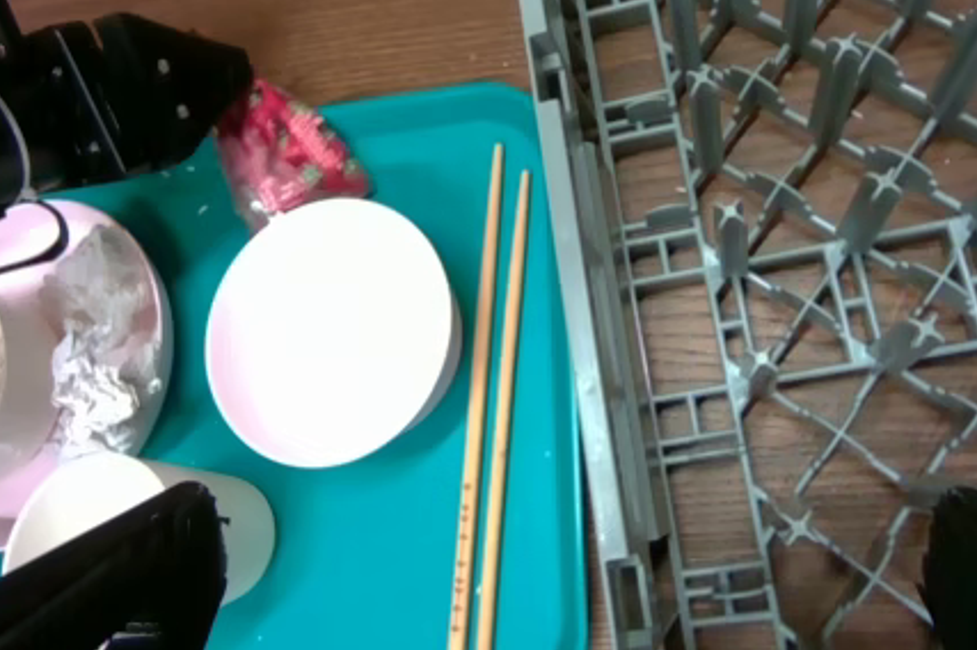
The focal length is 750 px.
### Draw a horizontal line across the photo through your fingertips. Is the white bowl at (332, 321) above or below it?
Above

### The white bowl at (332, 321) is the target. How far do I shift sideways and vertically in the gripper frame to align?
Left: 121 mm, down: 113 mm

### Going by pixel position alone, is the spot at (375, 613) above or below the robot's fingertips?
Below

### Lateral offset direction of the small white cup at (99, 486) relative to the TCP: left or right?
Left

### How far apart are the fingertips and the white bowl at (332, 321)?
299 mm

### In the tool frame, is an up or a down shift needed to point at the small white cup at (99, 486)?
Down

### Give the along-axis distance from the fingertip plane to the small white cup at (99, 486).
156 mm

